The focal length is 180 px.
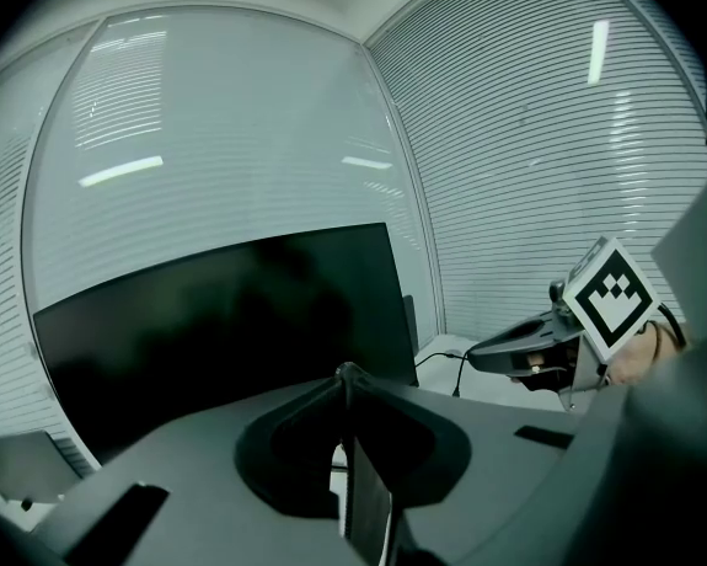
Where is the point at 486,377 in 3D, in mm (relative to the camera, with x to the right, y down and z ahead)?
(416, 290, 469)

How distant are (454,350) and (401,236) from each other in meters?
0.487

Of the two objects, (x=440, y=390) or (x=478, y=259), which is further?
(x=478, y=259)

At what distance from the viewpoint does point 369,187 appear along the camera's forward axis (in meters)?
0.567

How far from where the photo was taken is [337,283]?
10.66 inches

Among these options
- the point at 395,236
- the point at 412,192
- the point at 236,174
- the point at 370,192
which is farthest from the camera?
the point at 412,192

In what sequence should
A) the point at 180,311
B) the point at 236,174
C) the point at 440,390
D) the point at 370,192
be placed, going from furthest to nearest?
the point at 370,192, the point at 440,390, the point at 236,174, the point at 180,311

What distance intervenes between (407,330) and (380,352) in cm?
7.8

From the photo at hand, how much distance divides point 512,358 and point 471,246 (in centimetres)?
61.6

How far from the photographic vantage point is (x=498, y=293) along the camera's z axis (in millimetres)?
592

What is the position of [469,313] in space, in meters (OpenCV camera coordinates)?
(0.485, 0.124, 0.701)

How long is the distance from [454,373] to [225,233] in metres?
0.741

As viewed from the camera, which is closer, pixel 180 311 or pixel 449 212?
pixel 180 311

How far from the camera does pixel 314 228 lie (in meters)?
0.446

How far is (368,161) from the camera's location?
0.571 metres

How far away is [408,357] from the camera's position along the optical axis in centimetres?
35.3

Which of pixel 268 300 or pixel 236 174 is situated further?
pixel 236 174

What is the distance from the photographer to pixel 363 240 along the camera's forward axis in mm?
302

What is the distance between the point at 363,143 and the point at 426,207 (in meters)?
0.363

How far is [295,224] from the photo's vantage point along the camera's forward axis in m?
0.417

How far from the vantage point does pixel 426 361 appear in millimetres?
635

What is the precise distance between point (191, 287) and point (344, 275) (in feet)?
0.666

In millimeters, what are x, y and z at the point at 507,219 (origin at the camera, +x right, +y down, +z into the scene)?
(524, -218, 513)
